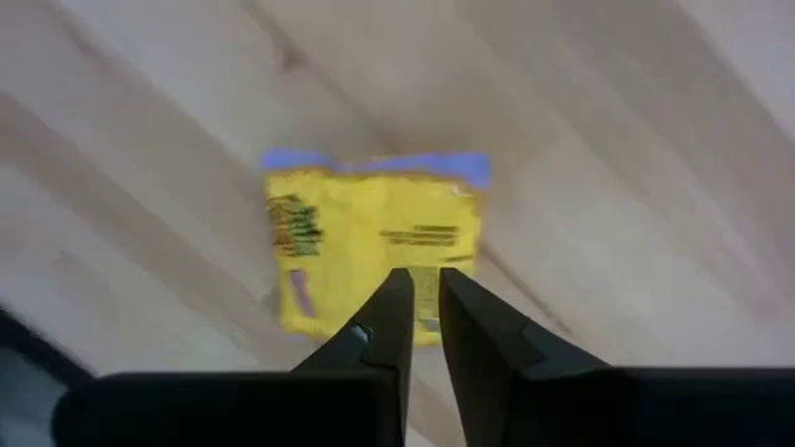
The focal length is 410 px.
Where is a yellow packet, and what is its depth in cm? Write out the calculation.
Pixel: (377, 216)
Edges: (274, 244), (476, 249)
Size in the image = √((476 − 274)² + (249 − 244)²) = 202 px
True size ≈ 7.3 cm
Distance = focal length × true size ÷ size in the image = 410 × 7.3 ÷ 202 = 14.8 cm
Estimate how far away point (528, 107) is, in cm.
13.1
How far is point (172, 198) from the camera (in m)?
0.16
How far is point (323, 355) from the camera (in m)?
0.06
